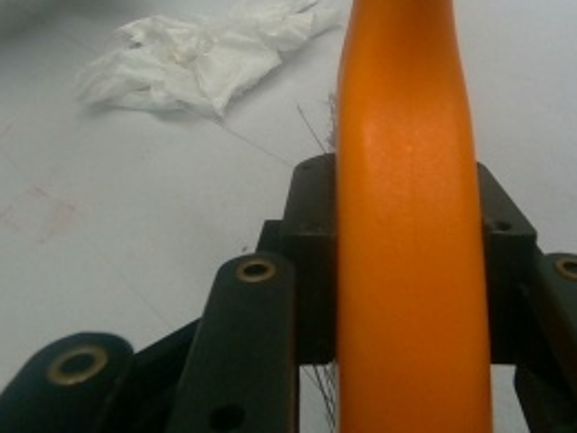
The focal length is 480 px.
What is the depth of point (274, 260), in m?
0.07
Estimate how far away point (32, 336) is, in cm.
21.6
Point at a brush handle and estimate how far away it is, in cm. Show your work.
Pixel: (409, 165)
Edge pixels: (338, 167), (474, 165)
Size in the image = √((474 − 338)² + (167 − 165)²) = 136 px
Real size ≈ 2.2 cm
Depth = focal length × real size ÷ size in the image = 480 × 2.2 ÷ 136 = 7.8 cm
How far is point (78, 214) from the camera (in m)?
0.26
